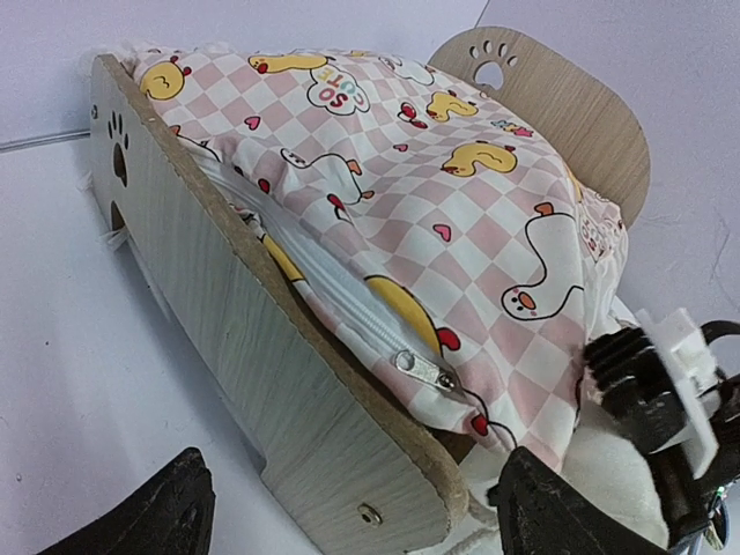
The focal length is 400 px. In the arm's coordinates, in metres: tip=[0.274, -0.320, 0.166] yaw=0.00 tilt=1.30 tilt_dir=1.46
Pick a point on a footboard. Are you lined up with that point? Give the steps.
Footboard: pixel (231, 335)
Going straight down, the gripper lands at: (263, 543)
Gap right in the image ≈ -0.040 m
Gap up in the image ≈ 0.073 m
Image right, in the arm's axes = (cos(yaw), sin(yaw)) = (cos(0.00), sin(0.00)) = (1.000, 0.000)
Image up, in the arm's axes = (-sin(yaw), cos(yaw)) = (0.000, 1.000)
Move = gap right * image right + gap up * image up = -0.040 * (1.000, 0.000) + 0.073 * (0.000, 1.000) = (-0.040, 0.073) m
Goal = tip + move = (0.274, -0.320) + (-0.040, 0.073) = (0.234, -0.247) m
Distance to move = sqrt((-0.040)^2 + 0.073^2) = 0.083 m
Lined up (within 0.02 m)? 0.083 >= 0.02, so no
